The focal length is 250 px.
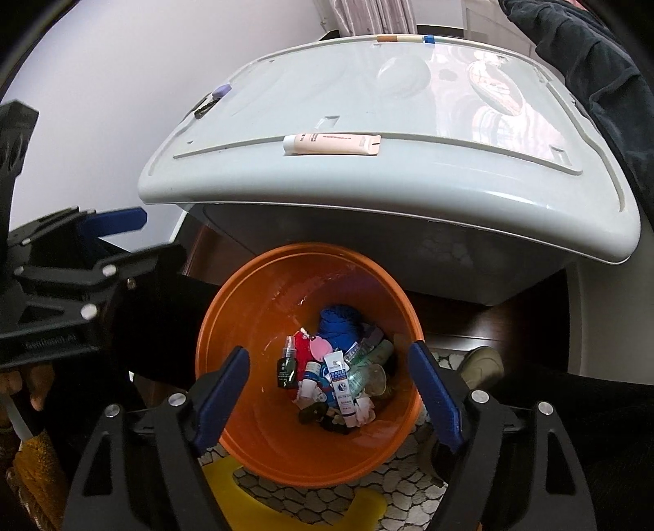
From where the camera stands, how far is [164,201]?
0.887 ft

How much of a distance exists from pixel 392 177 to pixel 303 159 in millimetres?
77

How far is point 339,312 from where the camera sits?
0.396 metres

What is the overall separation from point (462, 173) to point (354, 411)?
33.8cm

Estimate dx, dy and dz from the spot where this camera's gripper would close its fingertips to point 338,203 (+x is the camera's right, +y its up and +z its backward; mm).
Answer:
(5, 97, -55)

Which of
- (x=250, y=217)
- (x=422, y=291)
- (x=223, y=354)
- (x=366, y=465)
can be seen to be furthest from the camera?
(x=422, y=291)

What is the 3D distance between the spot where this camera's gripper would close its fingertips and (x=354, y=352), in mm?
270

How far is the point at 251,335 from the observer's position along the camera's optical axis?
339mm

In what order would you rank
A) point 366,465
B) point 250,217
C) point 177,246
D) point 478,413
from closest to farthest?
point 478,413, point 177,246, point 366,465, point 250,217

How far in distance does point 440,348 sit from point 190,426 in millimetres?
459

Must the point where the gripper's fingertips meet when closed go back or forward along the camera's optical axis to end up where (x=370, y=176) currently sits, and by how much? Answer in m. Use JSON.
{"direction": "forward", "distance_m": 0.037}

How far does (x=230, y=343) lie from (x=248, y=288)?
75 millimetres

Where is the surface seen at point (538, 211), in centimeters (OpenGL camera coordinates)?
(14.4, 4.9, -12.3)

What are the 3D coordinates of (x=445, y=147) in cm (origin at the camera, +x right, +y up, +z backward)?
(9.1, 10.7, -16.2)

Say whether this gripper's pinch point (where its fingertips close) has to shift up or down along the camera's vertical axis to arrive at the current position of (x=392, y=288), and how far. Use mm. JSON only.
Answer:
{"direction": "up", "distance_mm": 32}

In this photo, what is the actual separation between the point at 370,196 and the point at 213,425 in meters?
0.163

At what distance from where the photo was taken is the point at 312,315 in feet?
1.369

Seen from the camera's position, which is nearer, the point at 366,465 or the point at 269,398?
the point at 366,465

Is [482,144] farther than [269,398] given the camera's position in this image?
No

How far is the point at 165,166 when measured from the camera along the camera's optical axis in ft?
0.928

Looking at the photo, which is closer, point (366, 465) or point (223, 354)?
point (366, 465)

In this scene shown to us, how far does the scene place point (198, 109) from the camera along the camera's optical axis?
0.323 metres

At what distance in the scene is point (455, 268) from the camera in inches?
12.68

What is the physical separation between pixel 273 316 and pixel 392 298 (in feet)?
0.658

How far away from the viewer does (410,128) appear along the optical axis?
0.589 feet

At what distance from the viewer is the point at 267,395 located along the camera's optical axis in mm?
350

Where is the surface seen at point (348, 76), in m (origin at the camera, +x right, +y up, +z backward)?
(0.025, 0.275, -0.249)
